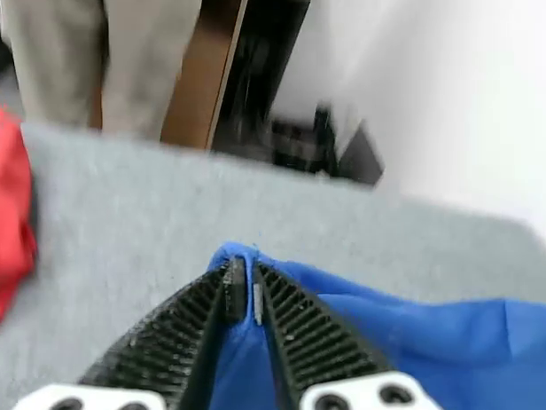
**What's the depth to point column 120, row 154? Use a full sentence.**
From the lens, point column 120, row 154 is about 56.2 centimeters away.

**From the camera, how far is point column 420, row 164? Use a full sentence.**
The range from the camera to point column 420, row 164 is 100.6 centimeters.

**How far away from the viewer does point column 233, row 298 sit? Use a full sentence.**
The distance from the camera to point column 233, row 298 comes out to 12.3 centimeters.

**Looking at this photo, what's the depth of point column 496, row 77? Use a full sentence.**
Relative to the camera, point column 496, row 77 sits at a depth of 81.1 centimeters.

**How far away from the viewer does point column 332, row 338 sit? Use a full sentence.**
In this image, the depth of point column 332, row 338 is roughly 9.4 centimeters.

